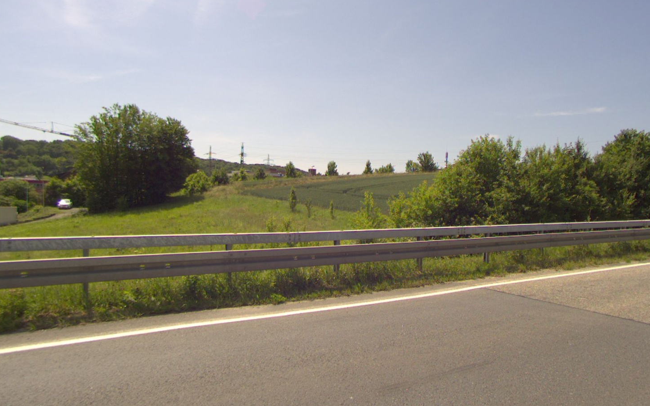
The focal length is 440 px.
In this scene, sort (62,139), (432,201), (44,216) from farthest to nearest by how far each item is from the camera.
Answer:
(62,139) > (44,216) > (432,201)

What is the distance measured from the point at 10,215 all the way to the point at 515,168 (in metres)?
68.8

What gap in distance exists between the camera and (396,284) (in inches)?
306

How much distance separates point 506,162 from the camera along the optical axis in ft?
87.7

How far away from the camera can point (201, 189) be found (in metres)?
77.2

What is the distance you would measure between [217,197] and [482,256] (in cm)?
6212

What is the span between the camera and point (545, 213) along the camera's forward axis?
27177 mm

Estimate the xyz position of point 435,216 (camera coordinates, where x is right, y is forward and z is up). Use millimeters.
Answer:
(7106, 28601, -823)

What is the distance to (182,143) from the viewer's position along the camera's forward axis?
74835 millimetres

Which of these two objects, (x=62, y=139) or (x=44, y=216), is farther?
(x=62, y=139)

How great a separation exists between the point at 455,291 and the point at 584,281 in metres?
2.83

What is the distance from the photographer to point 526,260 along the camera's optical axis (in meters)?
10.3

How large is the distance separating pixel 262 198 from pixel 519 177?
136 ft

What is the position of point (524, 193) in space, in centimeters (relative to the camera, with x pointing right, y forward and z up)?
(1177, 2633, 54)

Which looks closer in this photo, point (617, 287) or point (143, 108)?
point (617, 287)

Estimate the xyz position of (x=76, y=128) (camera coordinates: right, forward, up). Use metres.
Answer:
(-39.56, 68.99, 11.45)

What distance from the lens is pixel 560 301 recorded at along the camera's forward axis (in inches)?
266

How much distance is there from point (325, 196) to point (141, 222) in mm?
23182

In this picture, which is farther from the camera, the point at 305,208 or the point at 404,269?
the point at 305,208

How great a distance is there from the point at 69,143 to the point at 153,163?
505 inches

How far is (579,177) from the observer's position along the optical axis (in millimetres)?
29073

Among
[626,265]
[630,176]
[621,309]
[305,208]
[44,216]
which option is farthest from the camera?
[44,216]

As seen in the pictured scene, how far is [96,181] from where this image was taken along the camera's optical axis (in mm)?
67865
